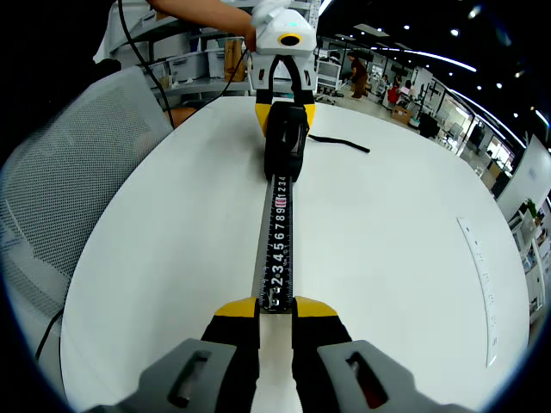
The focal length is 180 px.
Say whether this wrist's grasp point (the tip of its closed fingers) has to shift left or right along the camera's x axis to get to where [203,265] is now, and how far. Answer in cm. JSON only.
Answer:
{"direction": "left", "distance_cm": 6.7}

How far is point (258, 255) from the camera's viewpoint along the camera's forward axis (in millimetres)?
152

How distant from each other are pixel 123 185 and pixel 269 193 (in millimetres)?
219

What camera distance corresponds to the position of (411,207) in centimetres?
21.3

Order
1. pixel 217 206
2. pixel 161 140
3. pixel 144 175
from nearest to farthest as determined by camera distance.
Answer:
pixel 217 206 → pixel 144 175 → pixel 161 140

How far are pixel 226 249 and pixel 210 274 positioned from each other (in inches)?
1.09

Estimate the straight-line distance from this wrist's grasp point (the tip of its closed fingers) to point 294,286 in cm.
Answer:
1.4

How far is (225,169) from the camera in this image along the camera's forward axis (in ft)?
0.732

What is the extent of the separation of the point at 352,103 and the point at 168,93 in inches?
148.14

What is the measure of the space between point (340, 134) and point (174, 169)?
311mm

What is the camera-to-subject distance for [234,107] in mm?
394

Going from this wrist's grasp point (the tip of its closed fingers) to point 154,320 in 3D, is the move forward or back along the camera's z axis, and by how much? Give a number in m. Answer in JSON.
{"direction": "back", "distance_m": 0.025}

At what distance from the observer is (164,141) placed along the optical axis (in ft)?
0.896

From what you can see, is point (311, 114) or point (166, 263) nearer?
point (166, 263)

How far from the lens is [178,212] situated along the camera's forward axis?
17.2cm

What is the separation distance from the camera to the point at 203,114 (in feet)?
1.197

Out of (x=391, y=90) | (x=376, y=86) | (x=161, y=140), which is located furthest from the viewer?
(x=376, y=86)

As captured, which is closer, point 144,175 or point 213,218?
point 213,218

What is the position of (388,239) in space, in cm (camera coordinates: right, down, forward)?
(12.2, 3.0, 17.4)

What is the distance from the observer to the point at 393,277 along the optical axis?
5.69 inches

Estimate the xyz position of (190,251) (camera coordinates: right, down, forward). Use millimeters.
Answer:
(-79, 35, 146)

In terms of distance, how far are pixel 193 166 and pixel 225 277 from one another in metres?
0.164

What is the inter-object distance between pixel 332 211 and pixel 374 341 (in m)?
0.139

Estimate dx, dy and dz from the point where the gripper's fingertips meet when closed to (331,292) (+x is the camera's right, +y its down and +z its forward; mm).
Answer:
(39, 4, 9)

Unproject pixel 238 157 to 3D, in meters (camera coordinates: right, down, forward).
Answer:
(-0.058, -0.078, 0.244)

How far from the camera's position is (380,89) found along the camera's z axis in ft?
11.981

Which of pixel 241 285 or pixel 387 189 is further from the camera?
pixel 387 189
